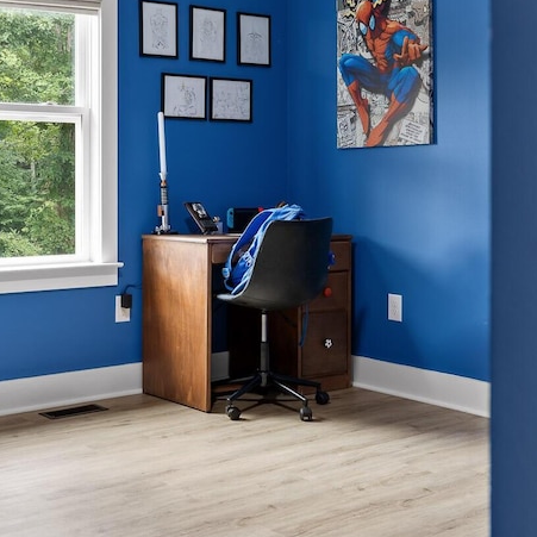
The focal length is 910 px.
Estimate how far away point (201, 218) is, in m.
4.562
